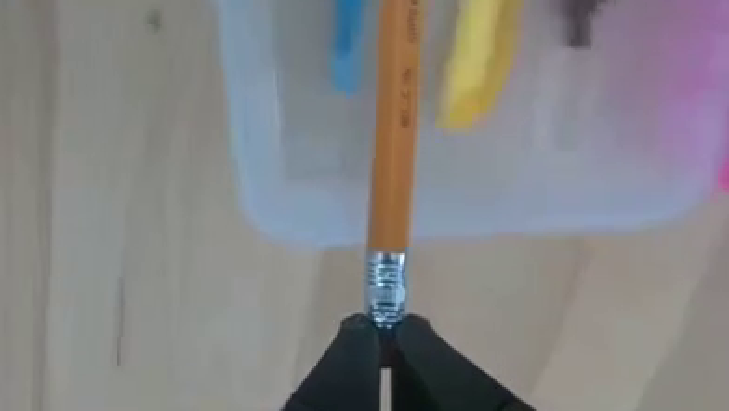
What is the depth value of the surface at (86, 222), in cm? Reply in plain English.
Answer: From the viewpoint of this photo, the surface at (86, 222) is 19.8 cm away.
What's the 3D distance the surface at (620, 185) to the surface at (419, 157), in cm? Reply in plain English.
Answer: The surface at (620, 185) and the surface at (419, 157) sit about 7.1 cm from each other.
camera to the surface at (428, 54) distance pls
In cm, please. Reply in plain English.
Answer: The surface at (428, 54) has a depth from the camera of 18.9 cm.
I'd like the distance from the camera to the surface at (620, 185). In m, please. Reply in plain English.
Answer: From where the picture was taken, the surface at (620, 185) is about 0.213 m away.
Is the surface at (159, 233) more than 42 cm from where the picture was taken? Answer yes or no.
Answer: No.
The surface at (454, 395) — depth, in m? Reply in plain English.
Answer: The surface at (454, 395) sits 0.073 m from the camera.
